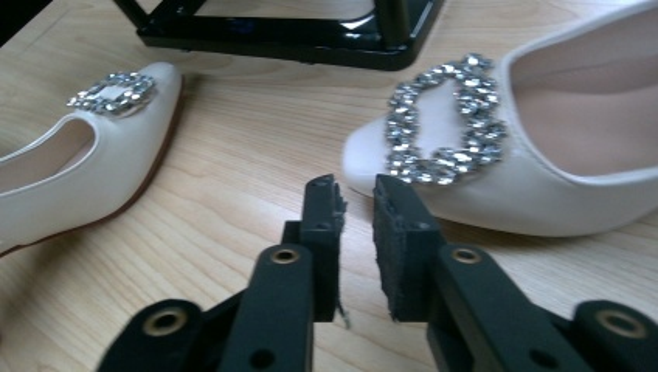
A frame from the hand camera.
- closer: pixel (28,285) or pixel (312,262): Pixel (312,262).
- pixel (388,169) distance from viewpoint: 12.5 cm.
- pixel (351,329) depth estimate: 13.6 cm.
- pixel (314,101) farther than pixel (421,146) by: 8.8 cm.
